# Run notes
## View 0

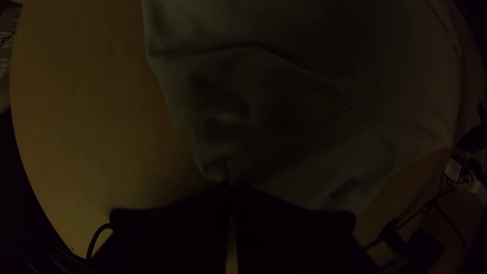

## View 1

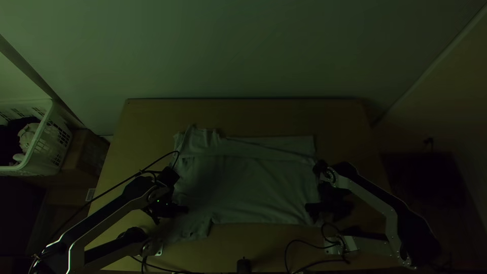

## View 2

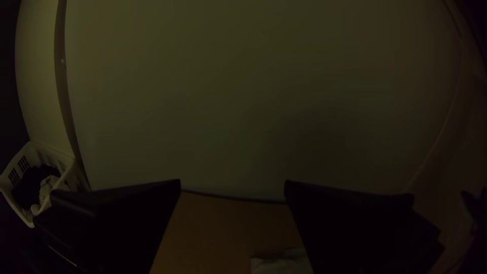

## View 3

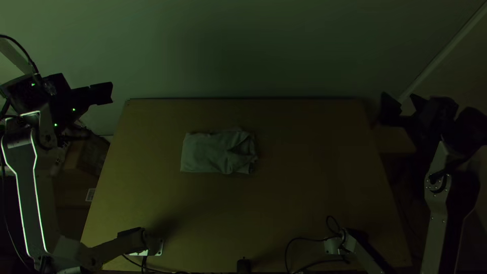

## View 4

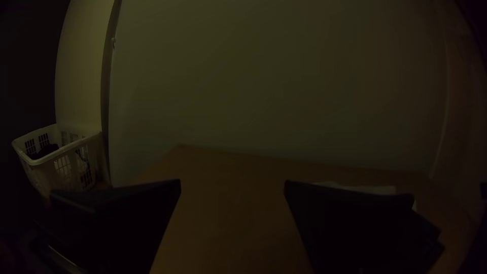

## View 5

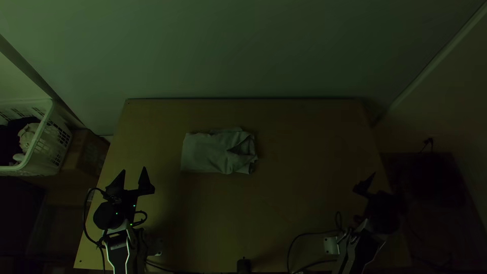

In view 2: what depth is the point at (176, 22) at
0.329 metres
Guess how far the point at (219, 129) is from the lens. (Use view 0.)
0.100 metres
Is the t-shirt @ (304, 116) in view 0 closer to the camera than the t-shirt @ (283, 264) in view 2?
yes
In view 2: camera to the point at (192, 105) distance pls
0.445 metres
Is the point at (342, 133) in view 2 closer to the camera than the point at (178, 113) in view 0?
no
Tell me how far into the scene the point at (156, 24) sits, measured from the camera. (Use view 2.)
0.327 metres
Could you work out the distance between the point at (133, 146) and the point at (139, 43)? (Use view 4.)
0.415 metres
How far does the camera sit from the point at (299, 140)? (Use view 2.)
0.505 metres
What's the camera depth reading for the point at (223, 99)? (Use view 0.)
0.096 metres
